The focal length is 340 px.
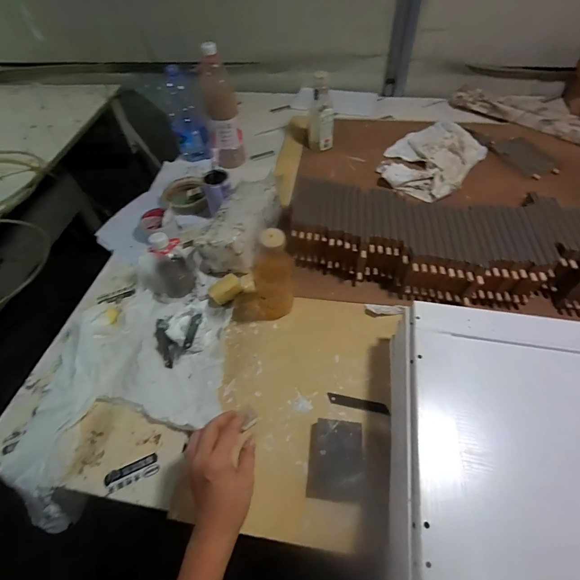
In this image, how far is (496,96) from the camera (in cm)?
119.3

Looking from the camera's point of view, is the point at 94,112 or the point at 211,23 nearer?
the point at 211,23

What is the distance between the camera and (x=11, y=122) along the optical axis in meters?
1.295

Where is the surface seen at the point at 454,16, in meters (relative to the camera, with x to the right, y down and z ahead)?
(0.524, -0.872, 1.080)

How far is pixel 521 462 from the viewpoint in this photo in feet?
1.571

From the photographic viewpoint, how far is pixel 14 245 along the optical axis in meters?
1.391

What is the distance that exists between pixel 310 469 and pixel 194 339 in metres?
0.286

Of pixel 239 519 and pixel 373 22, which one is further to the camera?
pixel 373 22

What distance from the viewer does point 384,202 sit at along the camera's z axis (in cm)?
70.5

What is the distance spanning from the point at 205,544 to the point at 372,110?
1.321m

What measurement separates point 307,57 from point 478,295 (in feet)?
3.546

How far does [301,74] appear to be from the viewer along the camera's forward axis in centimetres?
128.3

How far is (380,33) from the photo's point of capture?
1.153 meters

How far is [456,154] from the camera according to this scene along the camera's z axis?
0.974 m

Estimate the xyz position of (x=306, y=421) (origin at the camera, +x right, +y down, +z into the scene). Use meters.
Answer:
(0.027, 0.214, 0.548)

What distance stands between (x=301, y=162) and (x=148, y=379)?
0.732 m

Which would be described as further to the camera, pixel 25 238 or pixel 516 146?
pixel 25 238

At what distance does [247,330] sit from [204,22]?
112.5 cm

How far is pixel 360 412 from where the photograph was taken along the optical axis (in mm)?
542

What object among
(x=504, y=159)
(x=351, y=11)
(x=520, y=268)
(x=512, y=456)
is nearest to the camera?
(x=512, y=456)

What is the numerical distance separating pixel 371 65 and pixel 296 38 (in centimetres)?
28.3

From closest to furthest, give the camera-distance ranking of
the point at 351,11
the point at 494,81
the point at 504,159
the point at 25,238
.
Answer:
1. the point at 504,159
2. the point at 351,11
3. the point at 494,81
4. the point at 25,238

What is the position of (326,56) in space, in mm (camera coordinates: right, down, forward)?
(131, -846, 1228)
